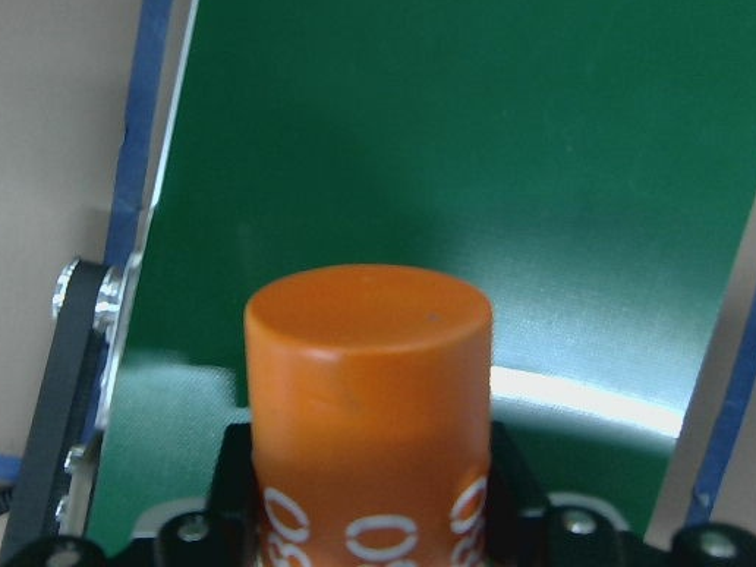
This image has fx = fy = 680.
- How much space is there between your fingertips and the plain orange cylinder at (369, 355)? Use m.
- Approx. 0.059 m.
